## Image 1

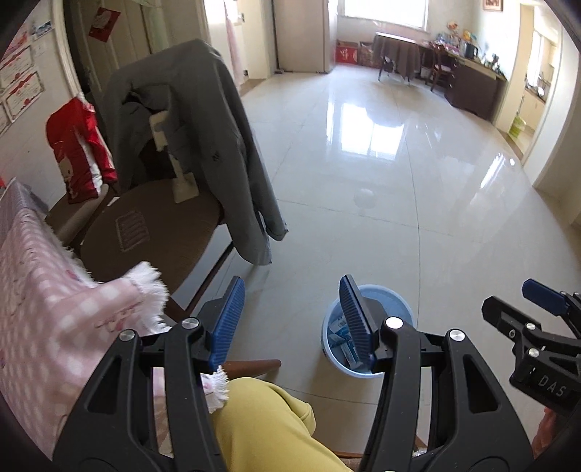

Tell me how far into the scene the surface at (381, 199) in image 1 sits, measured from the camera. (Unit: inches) 42.6
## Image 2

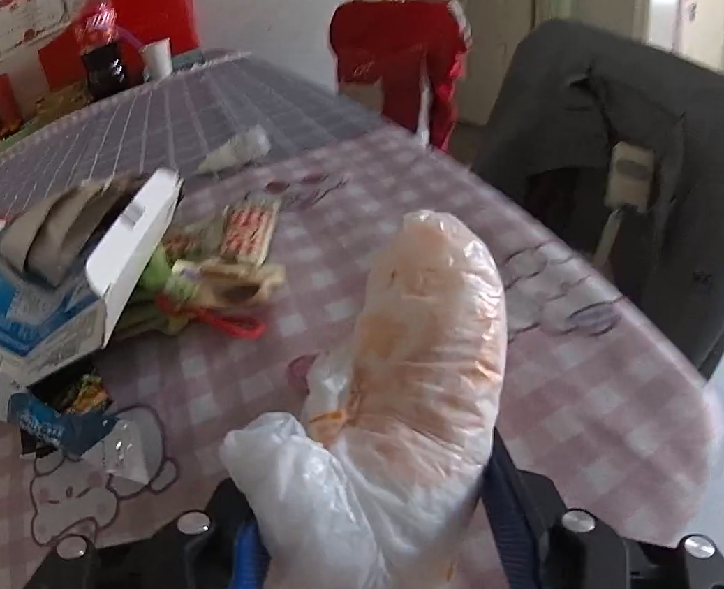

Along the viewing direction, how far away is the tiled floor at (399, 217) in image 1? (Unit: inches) 39.6
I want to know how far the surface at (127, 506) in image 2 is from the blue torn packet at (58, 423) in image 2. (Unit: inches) 2.0
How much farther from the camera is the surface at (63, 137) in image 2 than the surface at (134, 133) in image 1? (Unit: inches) 4.0
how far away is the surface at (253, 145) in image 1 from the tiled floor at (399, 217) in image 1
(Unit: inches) 33.0
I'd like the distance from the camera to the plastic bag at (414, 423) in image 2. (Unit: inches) 3.8
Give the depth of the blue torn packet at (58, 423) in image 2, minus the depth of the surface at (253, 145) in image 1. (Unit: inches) -11.6
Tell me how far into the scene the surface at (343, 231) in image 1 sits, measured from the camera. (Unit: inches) 38.2
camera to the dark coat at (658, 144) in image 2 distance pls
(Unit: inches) 18.0
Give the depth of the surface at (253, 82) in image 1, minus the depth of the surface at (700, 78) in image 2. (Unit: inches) 78.8
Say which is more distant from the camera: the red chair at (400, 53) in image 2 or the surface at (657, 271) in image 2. red chair at (400, 53) in image 2
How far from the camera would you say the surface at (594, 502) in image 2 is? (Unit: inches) 4.5
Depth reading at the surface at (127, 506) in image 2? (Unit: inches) 5.1
